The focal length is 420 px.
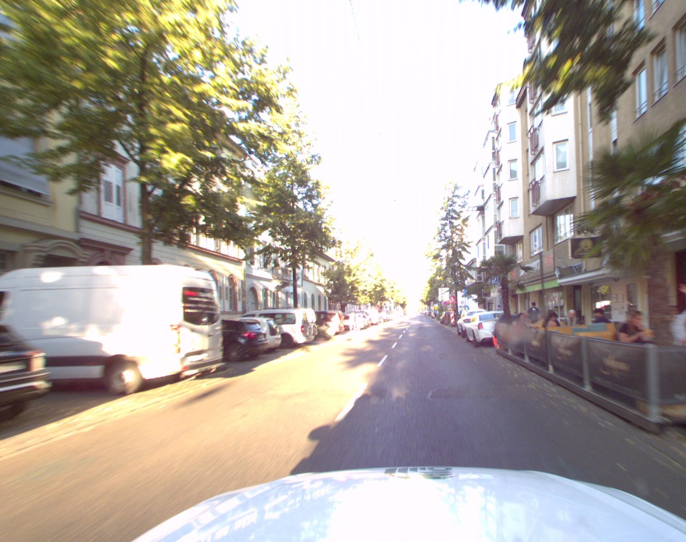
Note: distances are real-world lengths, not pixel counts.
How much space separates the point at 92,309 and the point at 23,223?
294 inches

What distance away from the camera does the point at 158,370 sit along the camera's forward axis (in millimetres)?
8956

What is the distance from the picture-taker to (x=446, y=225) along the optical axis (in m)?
38.7

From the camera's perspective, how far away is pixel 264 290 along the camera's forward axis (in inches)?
1350

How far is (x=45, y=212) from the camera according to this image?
15798 mm

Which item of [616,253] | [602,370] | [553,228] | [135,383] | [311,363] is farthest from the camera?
[553,228]

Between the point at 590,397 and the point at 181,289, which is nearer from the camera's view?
the point at 590,397

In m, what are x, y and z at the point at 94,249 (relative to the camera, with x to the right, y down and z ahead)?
(-9.07, -0.67, 17.60)

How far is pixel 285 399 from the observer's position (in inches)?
306

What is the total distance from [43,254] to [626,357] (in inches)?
652

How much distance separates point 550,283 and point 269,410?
55.7 feet

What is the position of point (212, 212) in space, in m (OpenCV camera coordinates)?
(-3.79, -1.68, 13.67)

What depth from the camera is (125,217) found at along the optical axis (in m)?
19.5

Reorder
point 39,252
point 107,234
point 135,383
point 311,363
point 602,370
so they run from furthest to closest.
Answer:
1. point 107,234
2. point 39,252
3. point 311,363
4. point 135,383
5. point 602,370

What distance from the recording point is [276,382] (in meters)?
9.99

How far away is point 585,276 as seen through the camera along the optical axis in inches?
571

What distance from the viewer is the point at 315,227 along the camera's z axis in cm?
2437

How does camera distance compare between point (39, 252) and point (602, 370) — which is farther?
point (39, 252)

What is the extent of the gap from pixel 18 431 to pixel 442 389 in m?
6.56

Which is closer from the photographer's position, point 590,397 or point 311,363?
point 590,397

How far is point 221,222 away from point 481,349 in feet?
34.2

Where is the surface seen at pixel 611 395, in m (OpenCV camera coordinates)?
(4.10, 1.85, 5.62)

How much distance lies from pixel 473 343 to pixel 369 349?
537 centimetres
